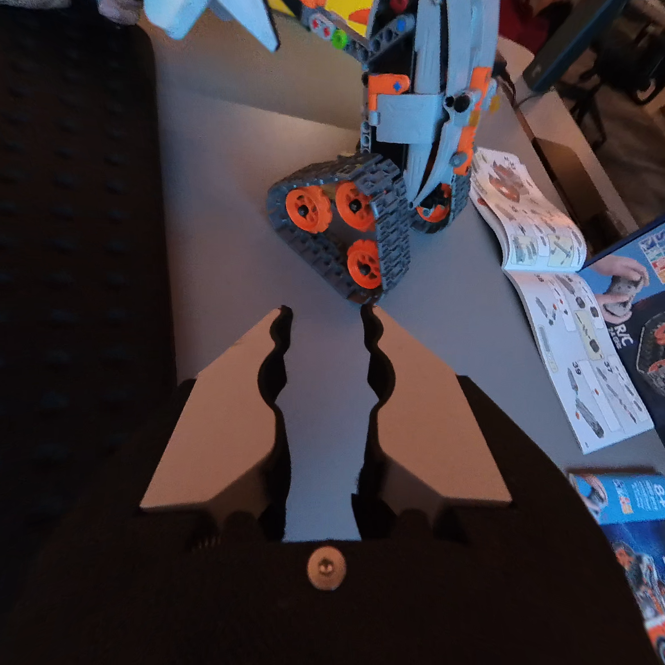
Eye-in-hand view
Q: Which of the two, the surface at 605,99 or the surface at 376,375, is further from the camera?
A: the surface at 605,99
Q: Need the camera-distance difference: the surface at 188,149 minus the surface at 268,411. In mm, please.
A: about 172mm
Q: If I drew a straight line from the surface at 605,99 to the surface at 615,541, how long would it be (mm)?
A: about 4517mm
Q: Quick one: depth of the surface at 398,136 (mm)?
A: about 199mm
Q: For this image, is the surface at 269,153 less than 200mm away from the camera? True or false?
A: false
Q: What's the length of the vector from the surface at 376,375 to the surface at 268,411 (mm)?
A: about 39mm
Q: Looking at this photo, what's the depth of the surface at 615,541 (mm)?
A: about 256mm
